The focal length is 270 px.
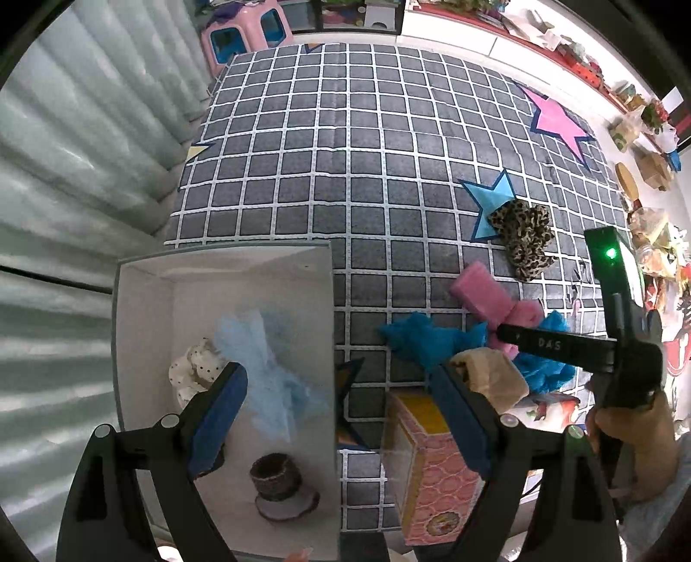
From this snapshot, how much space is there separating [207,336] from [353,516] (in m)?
0.270

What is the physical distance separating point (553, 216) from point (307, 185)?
1.138 feet

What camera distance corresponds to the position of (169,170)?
0.838 meters

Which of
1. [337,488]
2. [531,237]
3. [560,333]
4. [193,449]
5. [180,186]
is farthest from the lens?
[180,186]

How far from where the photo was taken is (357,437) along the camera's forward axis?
252 millimetres

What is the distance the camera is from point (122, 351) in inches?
7.06

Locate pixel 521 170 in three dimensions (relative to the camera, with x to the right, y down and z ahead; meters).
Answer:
(0.263, -0.180, 0.285)

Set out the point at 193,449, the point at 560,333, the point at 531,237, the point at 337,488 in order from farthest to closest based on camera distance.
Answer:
1. the point at 531,237
2. the point at 337,488
3. the point at 560,333
4. the point at 193,449

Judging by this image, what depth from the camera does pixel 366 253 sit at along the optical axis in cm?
27.5

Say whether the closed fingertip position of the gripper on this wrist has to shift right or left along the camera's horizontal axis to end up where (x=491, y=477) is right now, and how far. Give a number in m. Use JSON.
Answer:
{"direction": "right", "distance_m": 0.041}

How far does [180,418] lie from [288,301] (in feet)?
0.651

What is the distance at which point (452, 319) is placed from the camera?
0.871 ft

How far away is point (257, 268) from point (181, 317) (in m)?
0.118

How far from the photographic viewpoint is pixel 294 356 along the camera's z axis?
25.9cm

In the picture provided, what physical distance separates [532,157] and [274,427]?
0.499 metres

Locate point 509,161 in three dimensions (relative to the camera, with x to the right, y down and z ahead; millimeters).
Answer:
(244, -190, 286)

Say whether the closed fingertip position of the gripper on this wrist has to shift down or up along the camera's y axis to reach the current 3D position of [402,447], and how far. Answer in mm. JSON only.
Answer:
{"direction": "down", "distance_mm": 74}

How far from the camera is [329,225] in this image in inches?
10.98

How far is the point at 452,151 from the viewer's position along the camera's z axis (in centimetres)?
28.9

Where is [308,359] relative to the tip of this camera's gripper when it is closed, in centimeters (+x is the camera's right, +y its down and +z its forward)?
(-3.0, 3.0, 12.8)

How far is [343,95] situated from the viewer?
30.4cm

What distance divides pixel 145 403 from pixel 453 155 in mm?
463

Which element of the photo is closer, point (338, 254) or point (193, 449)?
point (193, 449)

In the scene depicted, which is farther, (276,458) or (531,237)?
(531,237)

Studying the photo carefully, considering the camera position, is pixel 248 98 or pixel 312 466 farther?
pixel 248 98

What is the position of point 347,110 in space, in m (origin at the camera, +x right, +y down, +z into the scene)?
(0.012, -0.250, 0.299)

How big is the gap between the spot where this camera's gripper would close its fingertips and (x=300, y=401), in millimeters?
120
